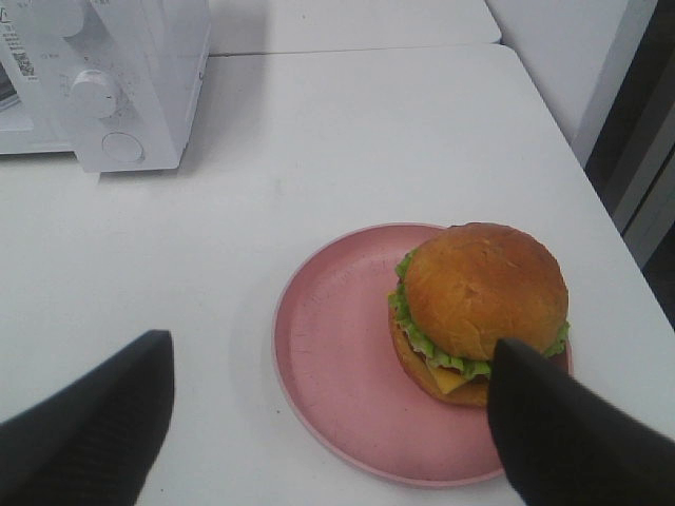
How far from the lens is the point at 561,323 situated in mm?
325

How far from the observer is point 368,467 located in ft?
1.057

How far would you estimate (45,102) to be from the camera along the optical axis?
0.459 metres

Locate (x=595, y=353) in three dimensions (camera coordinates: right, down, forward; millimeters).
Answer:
(190, 89, 393)

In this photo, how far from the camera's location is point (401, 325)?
346 millimetres

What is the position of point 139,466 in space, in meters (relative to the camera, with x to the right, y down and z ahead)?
(-0.036, 0.043, 0.097)

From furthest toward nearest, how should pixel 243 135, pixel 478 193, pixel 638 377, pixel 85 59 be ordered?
pixel 243 135, pixel 478 193, pixel 85 59, pixel 638 377

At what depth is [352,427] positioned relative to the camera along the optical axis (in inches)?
13.88

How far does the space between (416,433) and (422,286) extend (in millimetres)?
100

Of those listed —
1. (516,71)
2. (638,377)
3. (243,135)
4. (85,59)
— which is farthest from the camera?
(516,71)

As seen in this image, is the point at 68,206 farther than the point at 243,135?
No

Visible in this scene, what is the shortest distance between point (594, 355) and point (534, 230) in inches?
4.94

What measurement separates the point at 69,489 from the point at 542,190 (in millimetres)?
500

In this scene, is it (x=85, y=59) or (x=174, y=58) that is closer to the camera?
(x=85, y=59)

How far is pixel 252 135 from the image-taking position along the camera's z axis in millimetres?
577

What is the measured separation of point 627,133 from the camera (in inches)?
34.81

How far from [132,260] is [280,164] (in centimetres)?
17.3

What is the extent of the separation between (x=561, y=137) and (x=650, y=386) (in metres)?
0.281

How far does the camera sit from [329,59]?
2.217 feet

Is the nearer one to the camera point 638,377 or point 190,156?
point 638,377

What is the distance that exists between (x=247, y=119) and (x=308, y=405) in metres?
0.349

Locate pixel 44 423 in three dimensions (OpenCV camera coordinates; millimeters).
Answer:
(-43, 28, 78)

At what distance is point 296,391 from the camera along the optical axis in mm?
368
